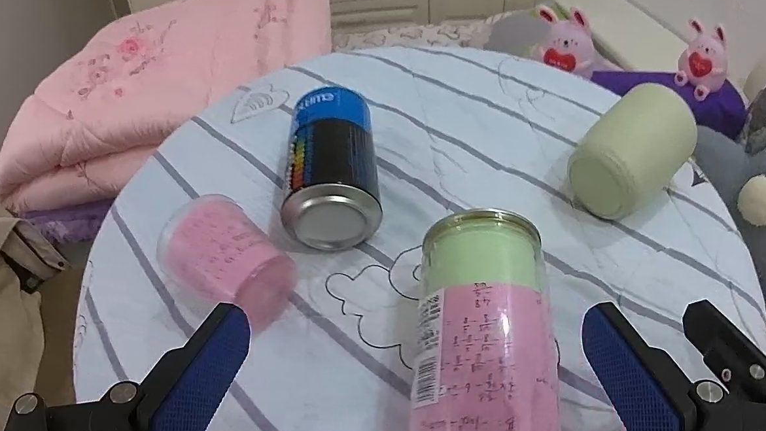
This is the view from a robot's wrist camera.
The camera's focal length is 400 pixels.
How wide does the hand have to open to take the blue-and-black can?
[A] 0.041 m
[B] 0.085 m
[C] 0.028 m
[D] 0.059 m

D

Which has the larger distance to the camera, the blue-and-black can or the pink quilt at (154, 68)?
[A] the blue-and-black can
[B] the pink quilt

B

